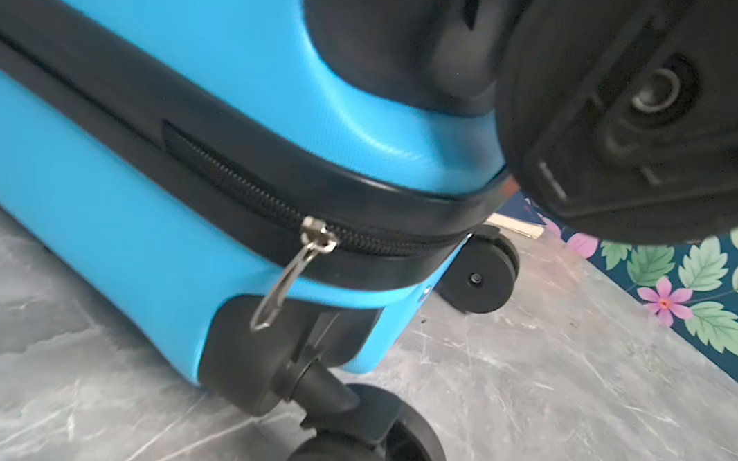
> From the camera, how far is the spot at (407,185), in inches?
5.1 inches.
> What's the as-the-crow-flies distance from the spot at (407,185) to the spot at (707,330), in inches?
27.4 inches.
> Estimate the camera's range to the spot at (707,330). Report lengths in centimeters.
67.1 centimeters.
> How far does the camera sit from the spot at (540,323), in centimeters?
47.4 centimeters.
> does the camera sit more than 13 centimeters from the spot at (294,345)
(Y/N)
Y.
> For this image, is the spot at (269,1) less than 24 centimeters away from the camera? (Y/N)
Y.
